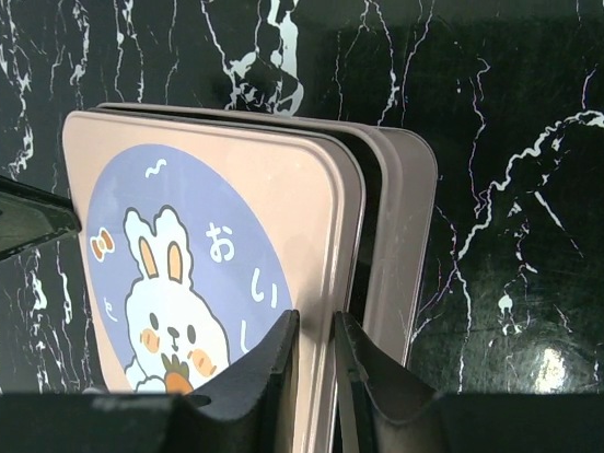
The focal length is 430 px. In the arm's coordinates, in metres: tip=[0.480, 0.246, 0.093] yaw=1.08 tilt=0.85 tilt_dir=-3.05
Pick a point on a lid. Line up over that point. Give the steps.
Lid: at (196, 257)
Where the gripper would land: (315, 320)
Gap right in the picture ≈ -0.066 m
Gap up in the picture ≈ 0.016 m
Picture right, in the arm's axes = (cos(yaw), sin(yaw)) = (cos(1.08), sin(1.08)) = (0.471, 0.882)
Picture up, in the arm's axes = (-sin(yaw), cos(yaw)) = (-0.882, 0.471)
Move = gap right · picture right + gap up · picture up = -0.066 · (0.471, 0.882) + 0.016 · (-0.882, 0.471) = (-0.045, -0.051) m
Goal = tip + move = (0.480, 0.246) + (-0.045, -0.051) = (0.435, 0.195) m
Distance to move = √((-0.045)² + (-0.051)²) = 0.068 m
Already lined up (within 0.02 m)? 0.068 ≥ 0.02, so no
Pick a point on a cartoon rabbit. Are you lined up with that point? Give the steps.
Cartoon rabbit: at (178, 341)
Where the gripper would land: (315, 320)
Gap right in the picture ≈ -0.088 m
Gap up in the picture ≈ -0.029 m
Picture right, in the arm's axes = (cos(yaw), sin(yaw)) = (cos(1.08), sin(1.08)) = (0.471, 0.882)
Picture up, in the arm's axes = (-sin(yaw), cos(yaw)) = (-0.882, 0.471)
Move = gap right · picture right + gap up · picture up = -0.088 · (0.471, 0.882) + (-0.029) · (-0.882, 0.471) = (-0.016, -0.091) m
Goal = tip + move = (0.480, 0.246) + (-0.016, -0.091) = (0.464, 0.155) m
Distance to move = √((-0.016)² + (-0.091)²) = 0.092 m
Lined up (within 0.02 m)? 0.092 ≥ 0.02, so no
